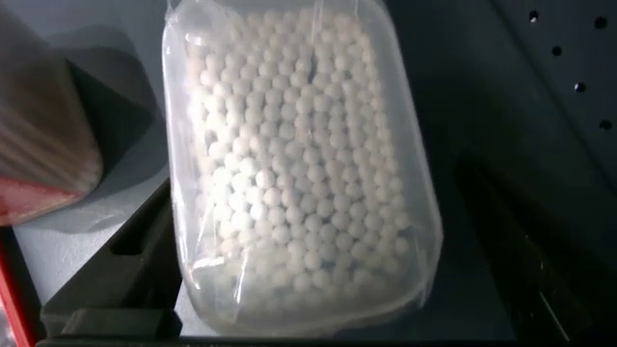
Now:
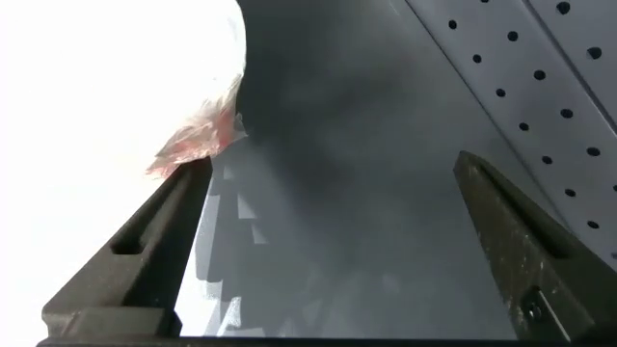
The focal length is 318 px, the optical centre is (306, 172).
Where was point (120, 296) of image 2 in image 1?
on the gripper
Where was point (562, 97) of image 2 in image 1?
out of view
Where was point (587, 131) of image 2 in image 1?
out of view
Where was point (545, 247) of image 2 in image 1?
on the gripper
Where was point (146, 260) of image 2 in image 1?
on the gripper
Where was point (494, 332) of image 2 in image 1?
out of view
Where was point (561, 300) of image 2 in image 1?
on the gripper
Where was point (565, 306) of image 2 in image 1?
on the gripper
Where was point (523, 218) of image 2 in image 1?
on the gripper
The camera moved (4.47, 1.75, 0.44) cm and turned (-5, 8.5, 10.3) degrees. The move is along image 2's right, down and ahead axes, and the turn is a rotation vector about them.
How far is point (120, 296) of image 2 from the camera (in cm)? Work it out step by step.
Match in image 1: it moves with the camera, so can't triangulate
Estimated depth ≈ 7.2 cm
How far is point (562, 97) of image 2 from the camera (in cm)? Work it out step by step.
Match in image 1: out of view, so can't triangulate
Estimated depth ≈ 14.4 cm
